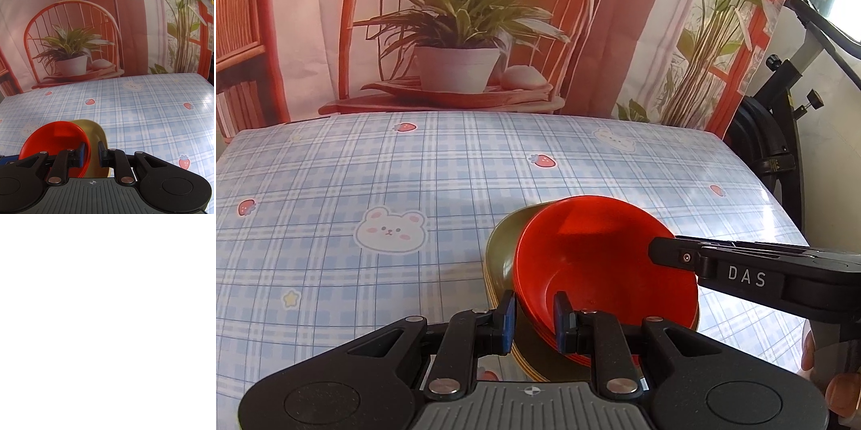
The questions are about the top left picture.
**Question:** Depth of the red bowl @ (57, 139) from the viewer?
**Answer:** The z-distance from the camera to the red bowl @ (57, 139) is 17.0cm.

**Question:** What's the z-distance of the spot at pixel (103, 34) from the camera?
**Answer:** The estimated depth of the spot at pixel (103, 34) from the camera is 42.2cm.

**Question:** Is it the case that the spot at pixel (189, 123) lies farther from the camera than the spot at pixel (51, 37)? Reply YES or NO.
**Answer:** NO

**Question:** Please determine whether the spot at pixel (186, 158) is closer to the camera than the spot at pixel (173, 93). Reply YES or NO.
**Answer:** YES

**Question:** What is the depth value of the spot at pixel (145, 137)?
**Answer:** The spot at pixel (145, 137) has a depth from the camera of 23.5cm.

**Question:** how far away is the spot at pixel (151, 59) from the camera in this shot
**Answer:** The spot at pixel (151, 59) is at a depth of 50.3cm.

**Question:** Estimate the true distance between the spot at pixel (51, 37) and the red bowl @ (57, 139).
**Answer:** The estimated distance from the red bowl @ (57, 139) to the spot at pixel (51, 37) is 43.9cm.

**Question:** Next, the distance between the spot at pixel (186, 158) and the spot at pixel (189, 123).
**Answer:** The Euclidean distance from the spot at pixel (186, 158) to the spot at pixel (189, 123) measures 9.3cm.

